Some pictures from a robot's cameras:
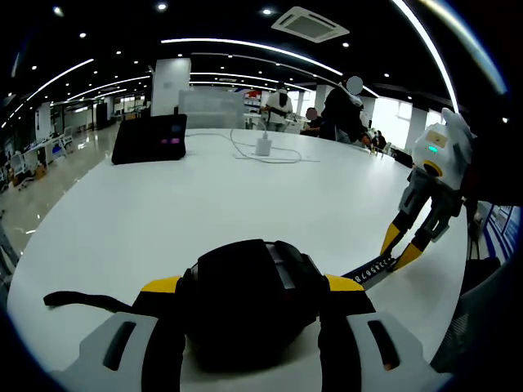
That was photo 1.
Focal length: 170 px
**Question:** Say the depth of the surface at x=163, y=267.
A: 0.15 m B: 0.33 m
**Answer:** A

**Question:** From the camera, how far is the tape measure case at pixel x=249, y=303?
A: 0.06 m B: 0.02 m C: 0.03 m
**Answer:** A

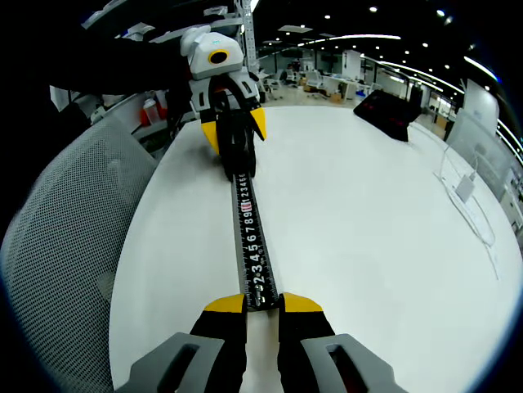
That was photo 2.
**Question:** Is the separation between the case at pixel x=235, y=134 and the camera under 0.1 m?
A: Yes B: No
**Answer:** B

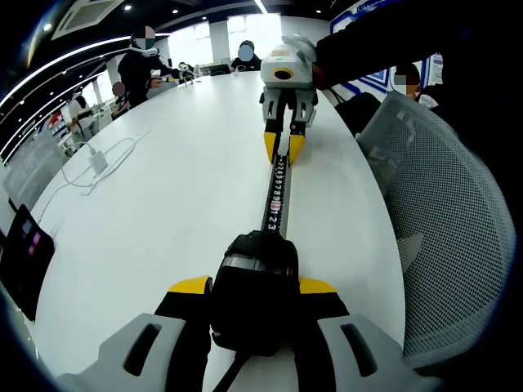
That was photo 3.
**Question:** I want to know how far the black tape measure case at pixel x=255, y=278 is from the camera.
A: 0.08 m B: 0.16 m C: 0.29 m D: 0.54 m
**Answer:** A

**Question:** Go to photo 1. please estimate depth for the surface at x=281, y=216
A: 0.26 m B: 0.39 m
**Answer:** A

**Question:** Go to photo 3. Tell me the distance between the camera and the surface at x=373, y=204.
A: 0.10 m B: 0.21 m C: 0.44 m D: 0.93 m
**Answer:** B

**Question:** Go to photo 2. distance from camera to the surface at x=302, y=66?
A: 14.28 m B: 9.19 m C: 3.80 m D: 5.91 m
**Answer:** C

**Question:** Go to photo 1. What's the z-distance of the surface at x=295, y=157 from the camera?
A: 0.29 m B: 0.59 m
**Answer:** B

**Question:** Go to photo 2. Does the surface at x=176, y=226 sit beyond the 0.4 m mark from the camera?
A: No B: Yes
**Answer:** A

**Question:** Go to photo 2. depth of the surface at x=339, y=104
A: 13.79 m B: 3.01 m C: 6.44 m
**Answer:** B

